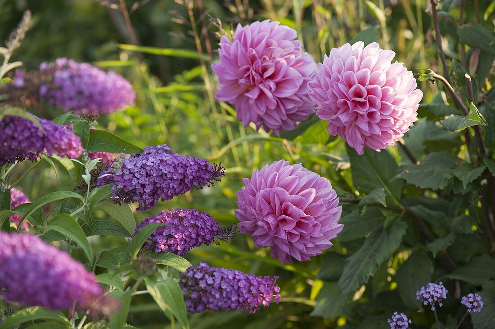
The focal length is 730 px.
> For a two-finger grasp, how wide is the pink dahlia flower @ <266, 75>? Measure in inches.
My estimate is 4.5 inches.
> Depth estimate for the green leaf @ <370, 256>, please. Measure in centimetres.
Approximately 75.2 centimetres.
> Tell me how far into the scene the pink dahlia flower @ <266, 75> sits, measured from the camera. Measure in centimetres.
It's roughly 73.7 centimetres from the lens.
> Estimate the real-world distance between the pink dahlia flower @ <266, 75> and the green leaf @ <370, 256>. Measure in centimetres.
About 21.4 centimetres apart.
